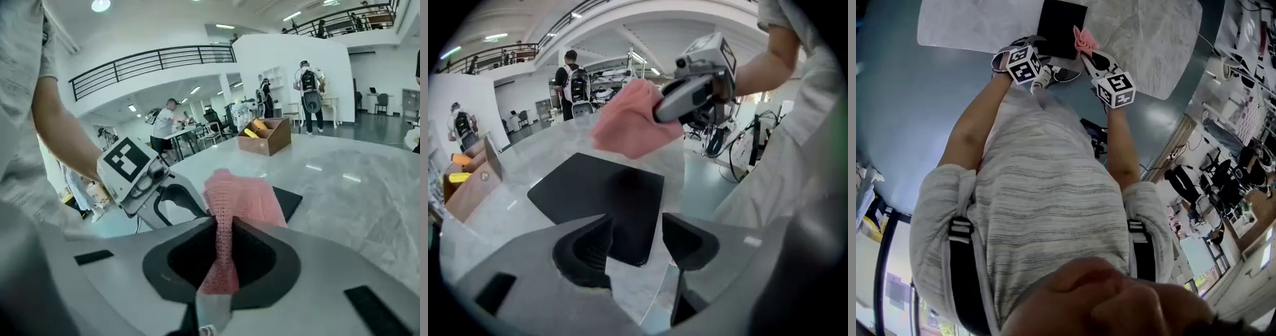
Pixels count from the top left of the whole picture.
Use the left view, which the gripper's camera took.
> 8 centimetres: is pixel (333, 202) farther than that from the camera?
yes
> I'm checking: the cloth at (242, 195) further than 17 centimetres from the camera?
no
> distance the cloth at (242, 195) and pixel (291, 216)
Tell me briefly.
Looks like 17.5 centimetres.
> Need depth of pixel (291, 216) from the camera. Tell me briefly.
20.5 centimetres.
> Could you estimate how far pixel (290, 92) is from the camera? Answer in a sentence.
I'd say 275.5 centimetres.
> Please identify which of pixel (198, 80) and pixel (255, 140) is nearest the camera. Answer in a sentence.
That would be pixel (255, 140).
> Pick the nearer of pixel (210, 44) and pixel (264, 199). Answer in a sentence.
Pixel (264, 199) sits closer.
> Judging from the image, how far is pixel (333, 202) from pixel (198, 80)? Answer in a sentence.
I'd say 499.8 centimetres.
